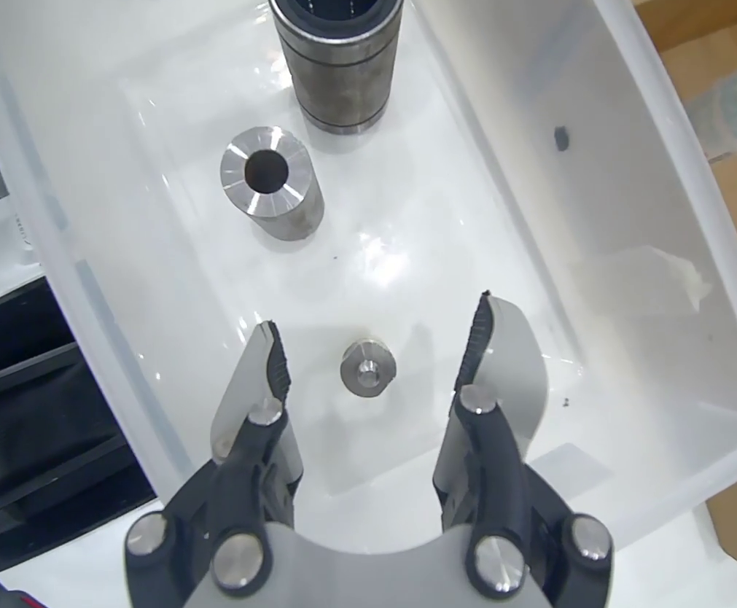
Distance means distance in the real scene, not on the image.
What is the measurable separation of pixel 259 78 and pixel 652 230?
0.207 metres

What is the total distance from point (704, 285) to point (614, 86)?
7.4 cm

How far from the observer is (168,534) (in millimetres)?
65

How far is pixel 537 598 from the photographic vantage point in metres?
0.049

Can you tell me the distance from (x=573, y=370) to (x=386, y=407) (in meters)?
0.113

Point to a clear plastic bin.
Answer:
[688, 192]

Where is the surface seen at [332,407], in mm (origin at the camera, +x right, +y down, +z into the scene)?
(-22, 59, 198)

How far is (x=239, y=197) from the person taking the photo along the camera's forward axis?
0.147 metres

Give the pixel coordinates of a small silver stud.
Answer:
[367,369]

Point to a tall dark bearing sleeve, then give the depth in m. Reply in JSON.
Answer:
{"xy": [338, 40], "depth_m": 0.127}

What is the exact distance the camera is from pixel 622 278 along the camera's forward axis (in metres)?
0.147

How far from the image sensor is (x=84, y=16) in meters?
0.160

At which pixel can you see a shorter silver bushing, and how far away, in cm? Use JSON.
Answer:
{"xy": [268, 192], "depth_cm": 15.0}

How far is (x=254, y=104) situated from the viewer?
0.646ft

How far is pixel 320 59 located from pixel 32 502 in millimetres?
682

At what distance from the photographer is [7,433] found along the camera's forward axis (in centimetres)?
45.3

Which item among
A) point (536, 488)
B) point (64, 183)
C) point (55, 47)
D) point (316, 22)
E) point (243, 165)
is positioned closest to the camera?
point (536, 488)

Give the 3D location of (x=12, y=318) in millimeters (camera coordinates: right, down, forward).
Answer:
(-474, 18, 451)

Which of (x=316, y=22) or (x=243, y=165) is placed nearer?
(x=316, y=22)

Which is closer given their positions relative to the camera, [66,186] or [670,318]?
[670,318]

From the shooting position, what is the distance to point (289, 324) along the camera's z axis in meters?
0.197
